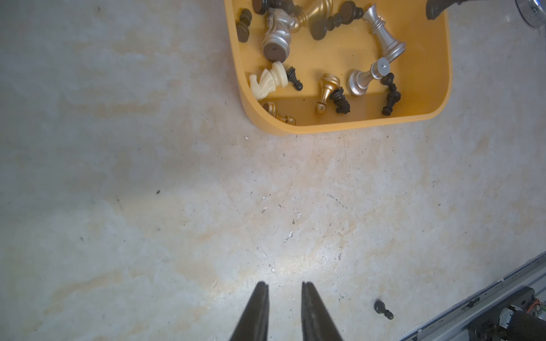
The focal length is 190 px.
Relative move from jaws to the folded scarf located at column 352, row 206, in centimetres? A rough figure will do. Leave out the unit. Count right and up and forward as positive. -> not visible
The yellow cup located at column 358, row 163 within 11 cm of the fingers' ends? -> not in frame
